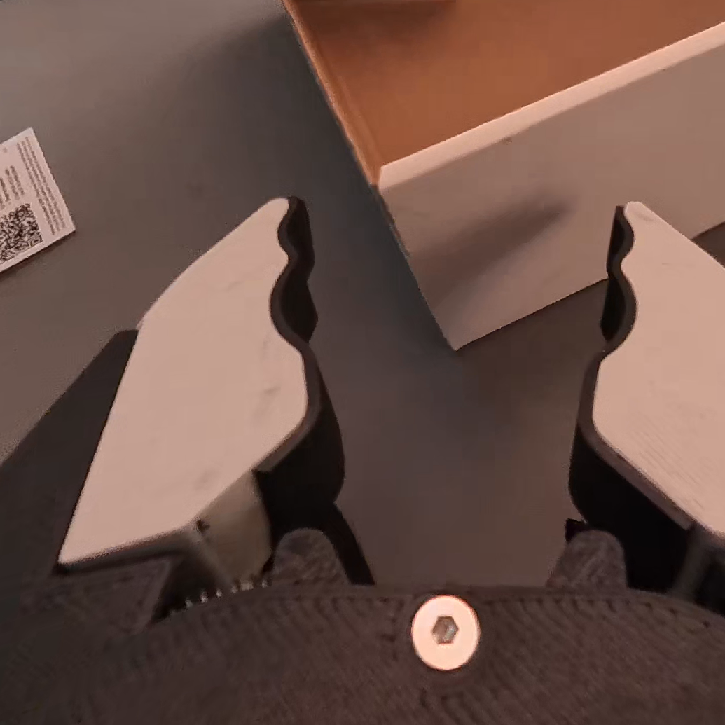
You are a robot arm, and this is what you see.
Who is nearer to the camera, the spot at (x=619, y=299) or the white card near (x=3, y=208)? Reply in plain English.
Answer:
Looking at the spot at (x=619, y=299) and the white card near (x=3, y=208), the camera sits closer to the spot at (x=619, y=299).
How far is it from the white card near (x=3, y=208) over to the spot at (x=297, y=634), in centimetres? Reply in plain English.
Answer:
Straight-line distance, the white card near (x=3, y=208) to the spot at (x=297, y=634): 31.5 centimetres.
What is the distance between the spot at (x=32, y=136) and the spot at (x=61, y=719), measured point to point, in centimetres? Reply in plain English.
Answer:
As the crow flies, the spot at (x=32, y=136) to the spot at (x=61, y=719) is 33.7 centimetres.
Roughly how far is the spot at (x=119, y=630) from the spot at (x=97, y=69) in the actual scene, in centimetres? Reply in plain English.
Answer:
In the real scene, the spot at (x=119, y=630) and the spot at (x=97, y=69) are separated by 35.0 centimetres, point to point.
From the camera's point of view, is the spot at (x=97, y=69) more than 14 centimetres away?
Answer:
yes
